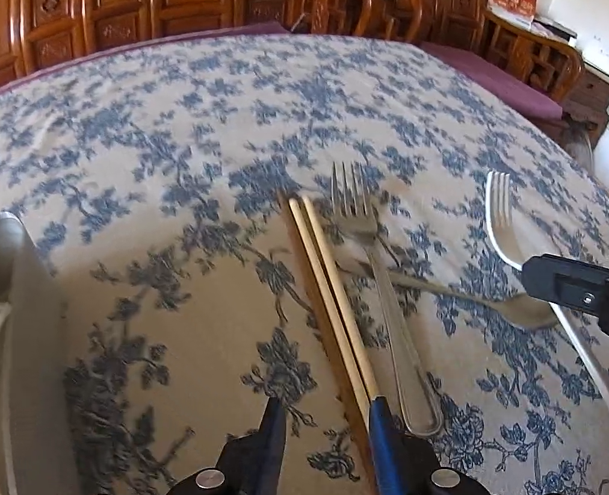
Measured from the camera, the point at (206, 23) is 1.024m away.
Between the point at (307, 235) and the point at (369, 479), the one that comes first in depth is the point at (369, 479).
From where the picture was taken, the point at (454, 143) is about 0.342m away.
